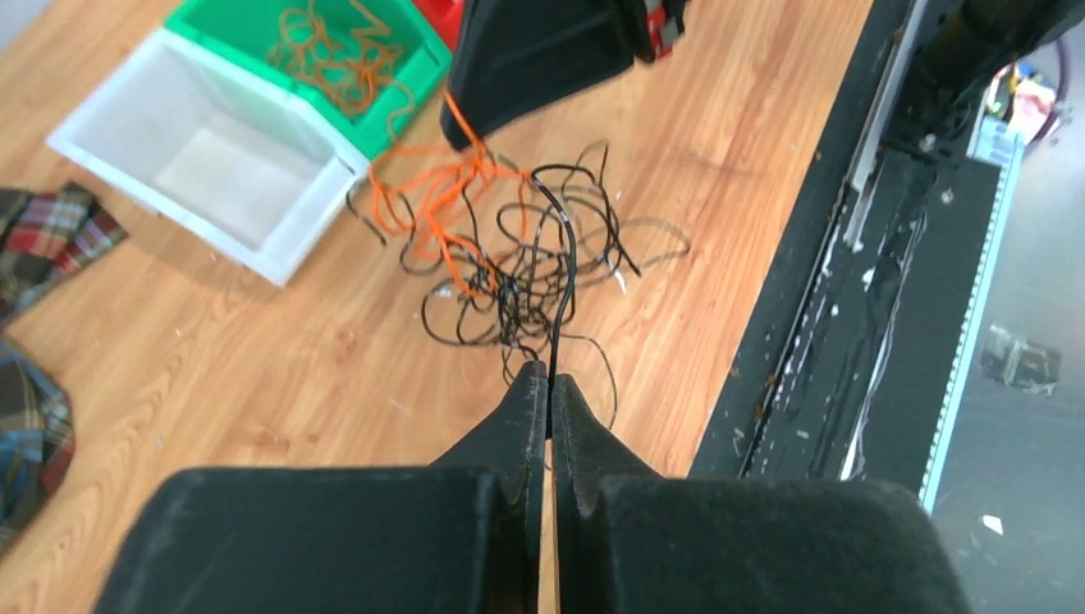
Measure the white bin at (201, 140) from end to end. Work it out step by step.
Physical span ≈ 18.8 cm
Endpoints: (107, 79), (330, 221)
Span in the image = √((330 - 107)² + (221 - 79)²) = 264 px
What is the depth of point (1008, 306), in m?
0.44
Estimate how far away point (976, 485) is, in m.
0.40
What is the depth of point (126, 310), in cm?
42.8
